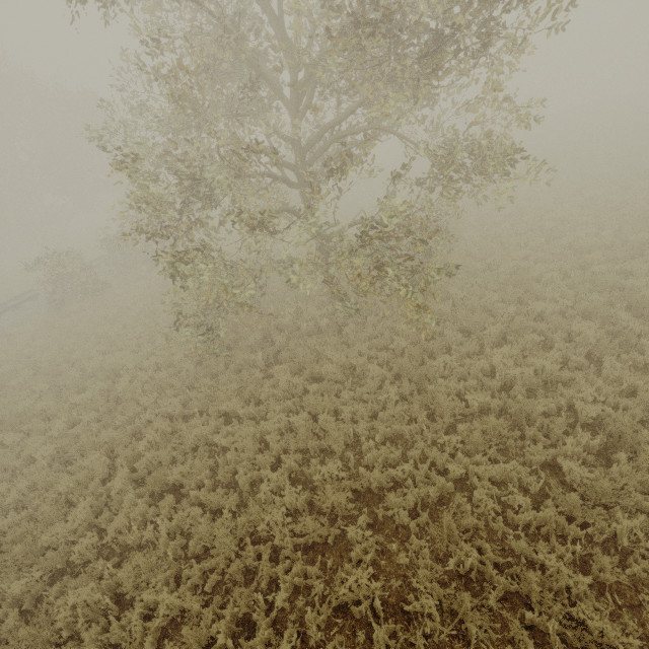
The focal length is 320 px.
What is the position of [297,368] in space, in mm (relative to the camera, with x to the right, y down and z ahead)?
(-840, 1380, 10148)

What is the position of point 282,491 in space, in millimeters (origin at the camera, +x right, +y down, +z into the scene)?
(-840, 3329, 6477)

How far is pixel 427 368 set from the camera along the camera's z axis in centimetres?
833

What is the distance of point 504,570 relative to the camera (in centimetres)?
512

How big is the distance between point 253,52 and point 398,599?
12873 millimetres

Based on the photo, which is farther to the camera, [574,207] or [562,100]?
[562,100]

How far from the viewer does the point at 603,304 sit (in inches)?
380

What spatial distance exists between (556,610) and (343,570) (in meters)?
3.12

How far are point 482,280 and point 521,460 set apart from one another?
22.7 feet

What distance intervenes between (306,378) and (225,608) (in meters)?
5.43

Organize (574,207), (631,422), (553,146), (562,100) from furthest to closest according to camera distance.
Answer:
(562,100)
(553,146)
(574,207)
(631,422)

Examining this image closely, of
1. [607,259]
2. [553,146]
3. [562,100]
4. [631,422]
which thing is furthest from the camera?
[562,100]

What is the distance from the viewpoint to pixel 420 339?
9.90m

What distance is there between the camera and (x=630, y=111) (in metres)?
28.8

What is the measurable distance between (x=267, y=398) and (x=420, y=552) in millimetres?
5222

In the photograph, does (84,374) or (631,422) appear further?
(84,374)

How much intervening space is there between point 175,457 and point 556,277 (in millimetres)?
12959

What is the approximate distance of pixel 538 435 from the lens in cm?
658

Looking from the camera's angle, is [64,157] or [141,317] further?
[64,157]

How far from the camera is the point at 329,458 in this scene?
291 inches

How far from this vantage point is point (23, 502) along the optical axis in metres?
7.96

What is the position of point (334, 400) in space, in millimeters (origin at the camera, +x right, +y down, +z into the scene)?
(251, 1968, 8453)

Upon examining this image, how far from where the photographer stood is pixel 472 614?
14.4 ft
